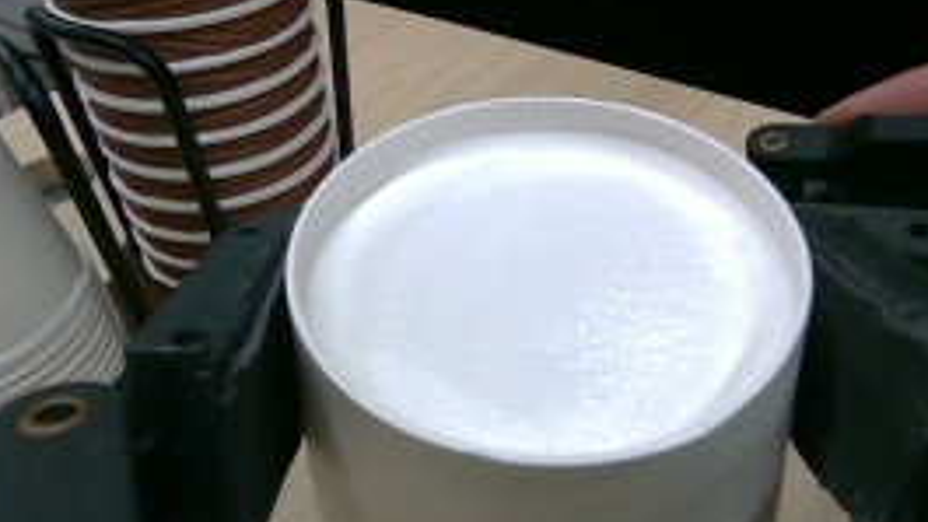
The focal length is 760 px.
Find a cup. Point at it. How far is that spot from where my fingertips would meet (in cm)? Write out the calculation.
Where the fingertips would meet: pixel (540, 254), depth ≈ 11.4 cm
Cup: pixel (551, 264), depth ≈ 8.6 cm
Forward = object depth − fingertip depth = 8.6 − 11.4 = -2.8 cm
Right of the fingertips ≈ -0.1 cm
Down from the fingertips ≈ -0.1 cm
Straight-line distance = √(forward² + right² + down²) = √((-2.8)² + (-0.1)² + (-0.1)²) = 2.8 cm
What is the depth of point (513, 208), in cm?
9.3
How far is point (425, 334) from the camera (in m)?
0.080
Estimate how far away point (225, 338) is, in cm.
7.3
